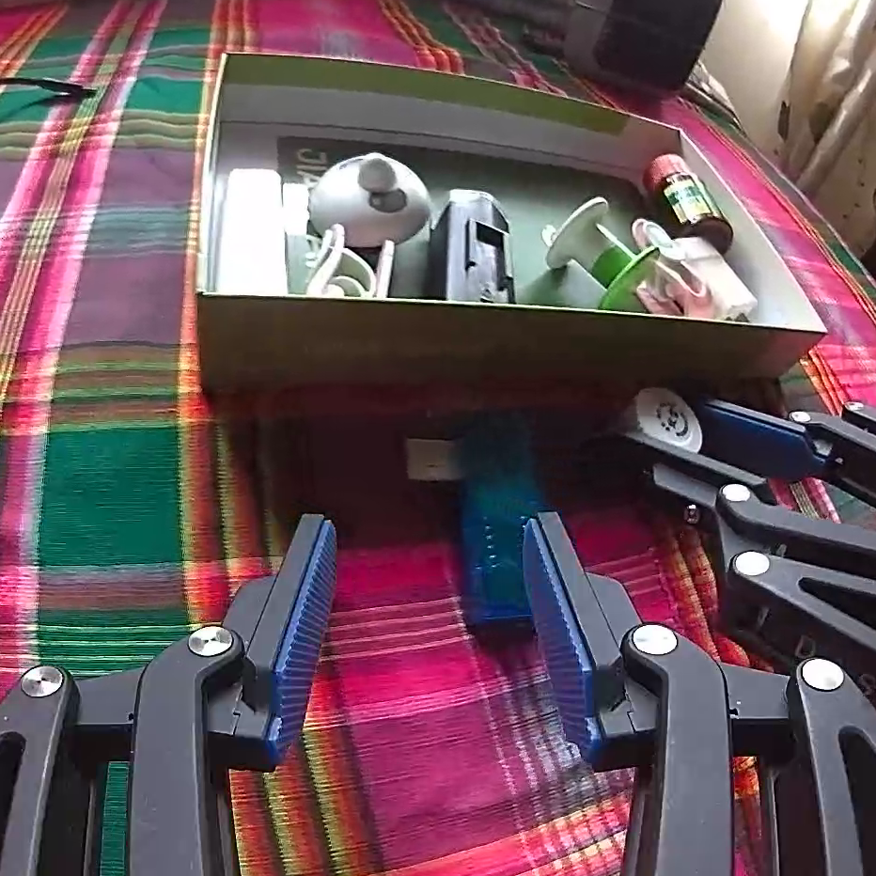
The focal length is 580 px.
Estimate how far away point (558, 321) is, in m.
0.157
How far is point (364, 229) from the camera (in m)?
0.183
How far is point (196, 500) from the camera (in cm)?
13.1
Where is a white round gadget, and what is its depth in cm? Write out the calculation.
Pixel: (377, 197)
Edges: (309, 211), (427, 190)
Apparent size = sqrt((427 - 309)**2 + (211 - 190)**2) = 120 px
Actual size ~ 4.1 cm
Distance = focal length * actual size / apparent size = 580 * 4.1 / 120 = 19.8 cm
